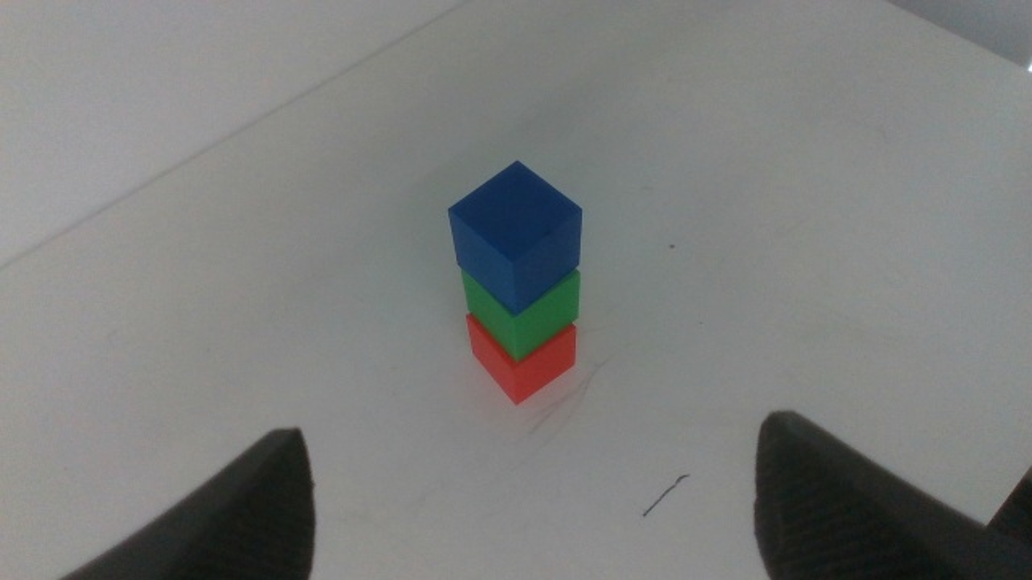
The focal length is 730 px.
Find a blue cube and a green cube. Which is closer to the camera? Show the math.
Blue cube: pixel (513, 219), depth ≈ 36.2 cm
Green cube: pixel (521, 331), depth ≈ 40.8 cm
Comparison: 36.2 < 40.8
Closer to the camera: blue cube
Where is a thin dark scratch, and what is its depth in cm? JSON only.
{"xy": [682, 477], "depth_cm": 45.1}
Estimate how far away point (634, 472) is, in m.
0.455
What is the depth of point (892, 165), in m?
0.580
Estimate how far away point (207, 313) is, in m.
0.555
